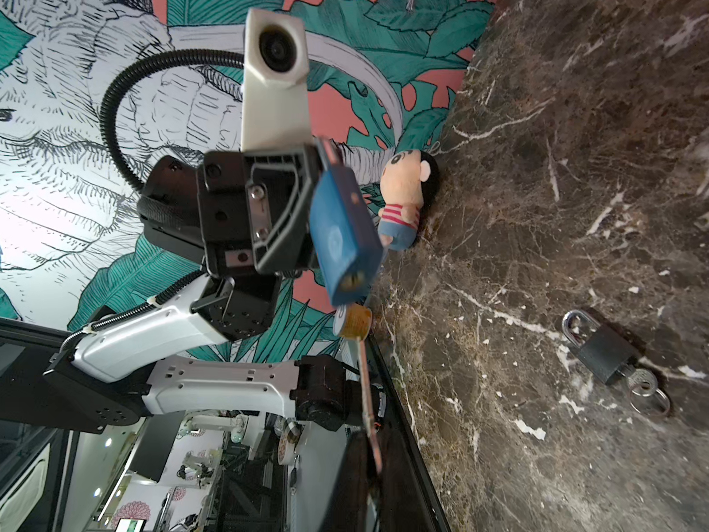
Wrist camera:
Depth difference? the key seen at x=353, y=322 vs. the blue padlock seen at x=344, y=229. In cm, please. Something like 53.3 cm.
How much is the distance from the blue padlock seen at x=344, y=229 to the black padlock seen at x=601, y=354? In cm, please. Best guess: 22.6 cm.
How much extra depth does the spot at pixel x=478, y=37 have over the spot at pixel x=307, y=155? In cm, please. The gap is 49.6 cm.
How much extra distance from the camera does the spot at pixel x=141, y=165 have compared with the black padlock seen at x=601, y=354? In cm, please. 39.3 cm more distance.
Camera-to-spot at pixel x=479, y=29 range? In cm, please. Its depth is about 61.9 cm.
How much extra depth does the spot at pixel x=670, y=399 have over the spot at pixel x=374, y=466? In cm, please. About 9.3 cm further away.
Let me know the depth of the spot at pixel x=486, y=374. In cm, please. The camera is 31.1 cm from the spot at pixel x=486, y=374.
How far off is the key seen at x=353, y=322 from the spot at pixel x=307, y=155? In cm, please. Just about 53.3 cm.
